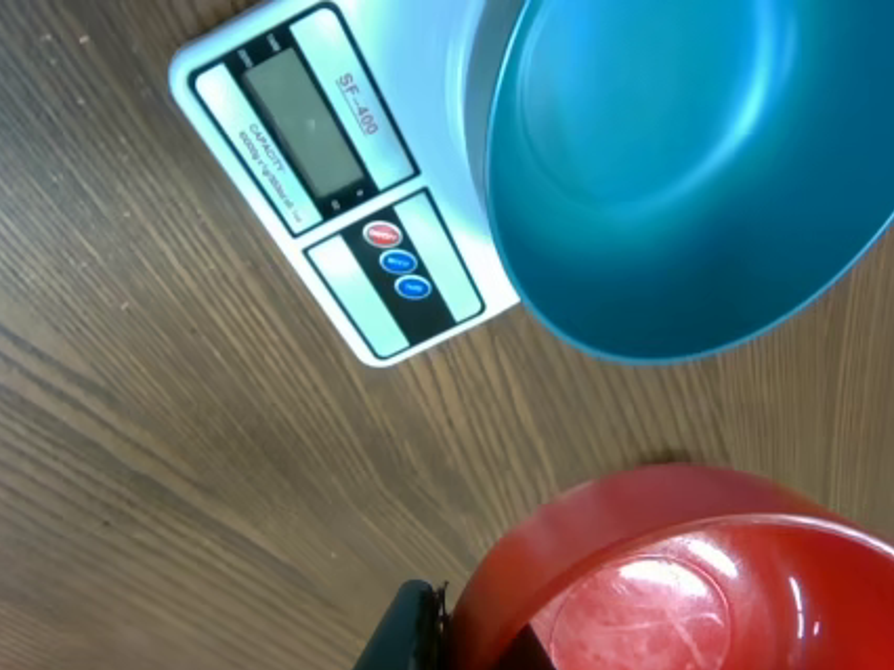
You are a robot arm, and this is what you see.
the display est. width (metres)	0.02
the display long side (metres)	0.05
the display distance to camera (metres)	0.23
